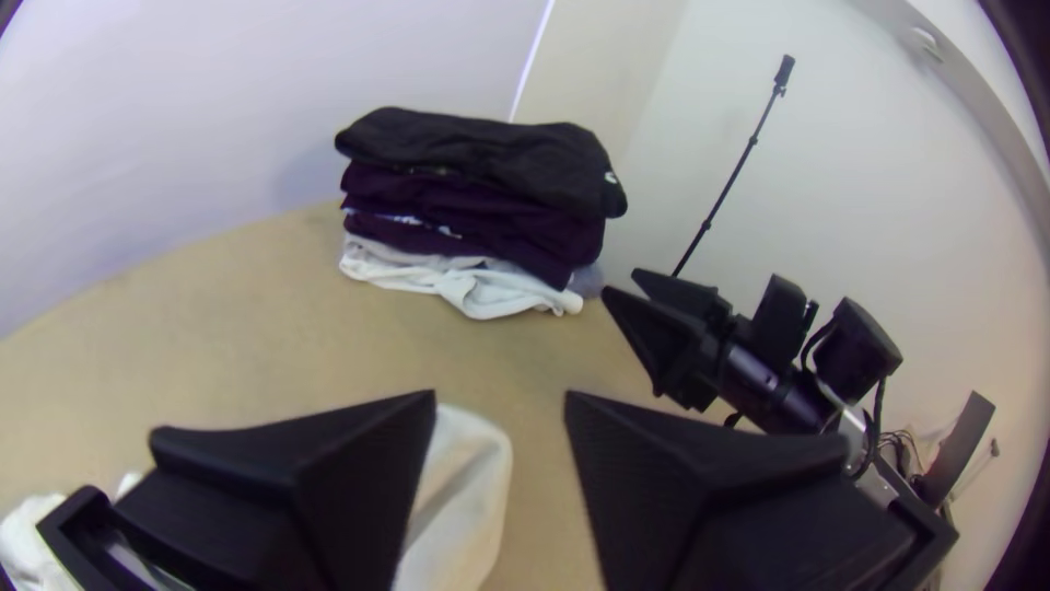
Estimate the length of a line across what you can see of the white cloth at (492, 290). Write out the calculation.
Physical span ~ 29.7 cm
Endpoints: (341, 260), (581, 308)
Apparent span = sqrt((581 - 341)**2 + (308 - 260)**2) = 245 px
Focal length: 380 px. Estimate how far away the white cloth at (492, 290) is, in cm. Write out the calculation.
Distance = focal length * physical span / apparent span = 380 * 29.7 / 245 = 46.1 cm
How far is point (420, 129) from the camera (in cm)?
39.1
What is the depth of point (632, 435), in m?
0.067
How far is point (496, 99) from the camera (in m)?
0.845
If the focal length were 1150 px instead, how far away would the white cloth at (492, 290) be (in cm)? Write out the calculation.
Distance = focal length * physical span / apparent span = 1150 * 29.7 / 245 = 139.4 cm
